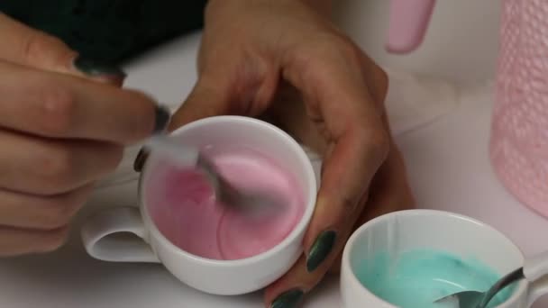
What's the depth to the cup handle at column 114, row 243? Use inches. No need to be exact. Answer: Maybe 18 inches.
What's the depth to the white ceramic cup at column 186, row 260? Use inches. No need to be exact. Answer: Maybe 17 inches.
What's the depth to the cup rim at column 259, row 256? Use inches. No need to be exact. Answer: Maybe 17 inches.
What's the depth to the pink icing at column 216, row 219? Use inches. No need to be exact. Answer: Maybe 18 inches.
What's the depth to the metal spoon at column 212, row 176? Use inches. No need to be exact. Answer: Maybe 18 inches.
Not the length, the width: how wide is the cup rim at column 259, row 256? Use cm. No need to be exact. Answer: The cup rim at column 259, row 256: about 7 centimetres.
